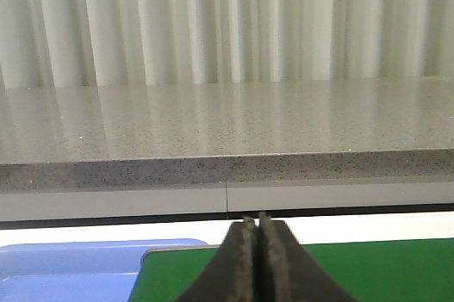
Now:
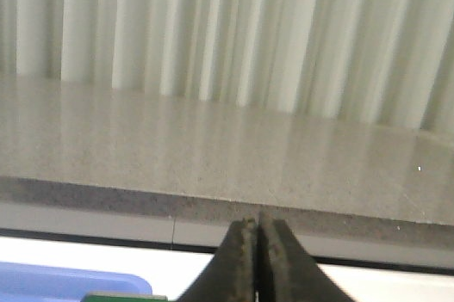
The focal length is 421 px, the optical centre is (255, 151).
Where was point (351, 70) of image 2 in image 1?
[385, 23]
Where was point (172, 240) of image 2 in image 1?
[227, 208]
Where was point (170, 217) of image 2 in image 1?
[220, 182]
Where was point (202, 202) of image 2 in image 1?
[251, 161]
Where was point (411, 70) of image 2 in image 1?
[450, 11]
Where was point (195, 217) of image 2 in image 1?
[246, 178]
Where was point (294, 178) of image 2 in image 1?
[343, 129]
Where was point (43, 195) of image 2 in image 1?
[92, 177]
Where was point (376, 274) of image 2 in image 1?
[451, 213]
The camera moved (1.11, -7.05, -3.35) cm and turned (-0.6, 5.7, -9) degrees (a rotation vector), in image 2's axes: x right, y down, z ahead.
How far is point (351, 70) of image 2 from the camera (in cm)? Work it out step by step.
Match in image 1: (385, 23)
Lens distortion: small
Without the rotation = (385, 23) rotated by (0.6, -5.7, 9) degrees = (359, 40)
Shift in y = 40 - 70 = -30 px
Pixels from centre = 40 - 151 = -111 px
Depth = (focal length · move down - pixels from centre · move ahead) / shift = (421 · (-7.05) - (-111) · (-3.35)) / (-30) = (-2968.05 - 371.85) / (-30) = -3339.9 / (-30) = 111.3 cm
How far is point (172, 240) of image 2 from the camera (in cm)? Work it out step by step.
Match in image 1: (227, 208)
Lens distortion: small
Without the rotation = (227, 208) rotated by (0.6, -5.7, 9) degrees = (176, 196)
Shift in y = 196 - 240 = -44 px
Pixels from centre = 196 - 151 = 45 px
Depth = (focal length · move down - pixels from centre · move ahead) / shift = (421 · (-7.05) - 45 · (-3.35)) / (-44) = (-2968.05 - (-150.75)) / (-44) = -2817.3 / (-44) = 64.0 cm
